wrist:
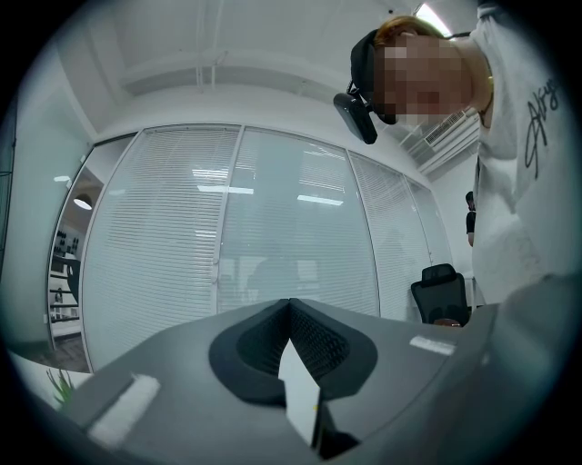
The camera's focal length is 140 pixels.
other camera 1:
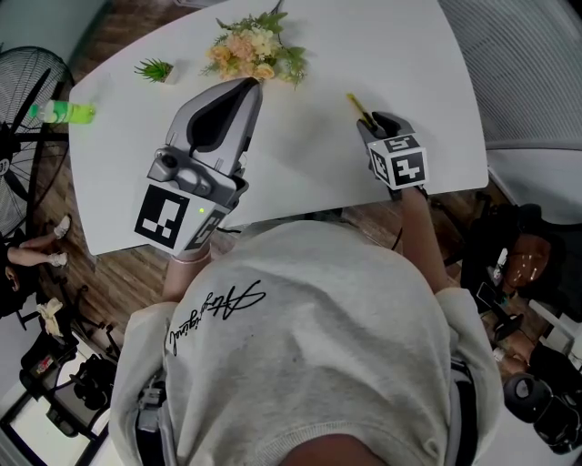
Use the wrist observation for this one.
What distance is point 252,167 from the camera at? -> Point 252,167 appears at a camera distance of 36.8 inches.
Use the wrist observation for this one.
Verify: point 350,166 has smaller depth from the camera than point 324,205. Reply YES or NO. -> NO
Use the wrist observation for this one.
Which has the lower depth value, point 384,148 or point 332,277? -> Between point 384,148 and point 332,277, the lens is nearest to point 332,277.
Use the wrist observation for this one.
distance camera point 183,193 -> Point 183,193 sits 29.1 inches from the camera.
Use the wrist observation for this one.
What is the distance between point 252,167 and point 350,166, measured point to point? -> The 3D distance between point 252,167 and point 350,166 comes to 38.0 inches.
